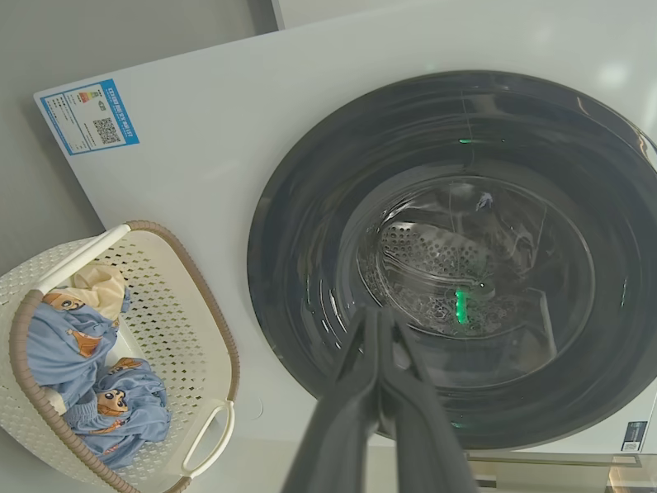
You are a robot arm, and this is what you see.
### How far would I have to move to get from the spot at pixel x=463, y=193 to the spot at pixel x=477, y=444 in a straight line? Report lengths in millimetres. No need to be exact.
340

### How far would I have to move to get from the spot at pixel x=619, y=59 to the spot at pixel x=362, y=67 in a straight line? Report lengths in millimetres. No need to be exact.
219

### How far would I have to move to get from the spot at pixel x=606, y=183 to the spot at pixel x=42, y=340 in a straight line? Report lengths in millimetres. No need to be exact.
556

